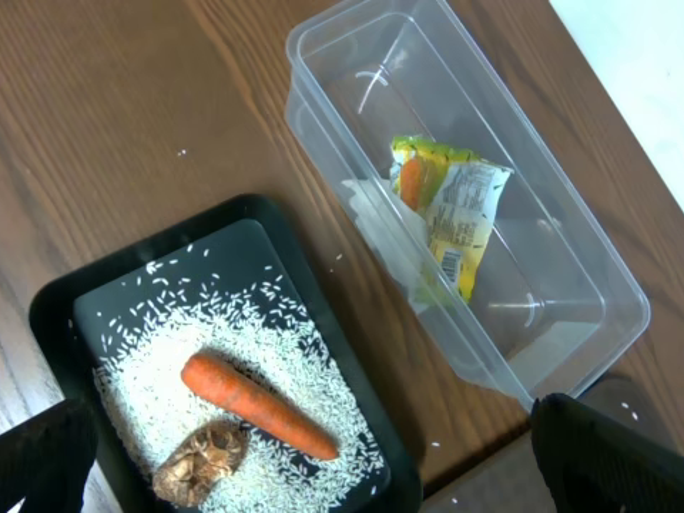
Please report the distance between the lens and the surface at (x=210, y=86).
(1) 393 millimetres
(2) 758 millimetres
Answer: (1) 393 millimetres
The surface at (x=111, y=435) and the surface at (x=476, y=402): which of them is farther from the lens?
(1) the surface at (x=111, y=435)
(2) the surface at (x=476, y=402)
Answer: (2) the surface at (x=476, y=402)
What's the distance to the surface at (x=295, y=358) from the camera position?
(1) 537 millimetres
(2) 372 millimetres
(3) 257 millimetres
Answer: (2) 372 millimetres
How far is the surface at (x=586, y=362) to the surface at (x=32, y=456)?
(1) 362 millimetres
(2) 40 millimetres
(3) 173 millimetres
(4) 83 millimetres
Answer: (1) 362 millimetres
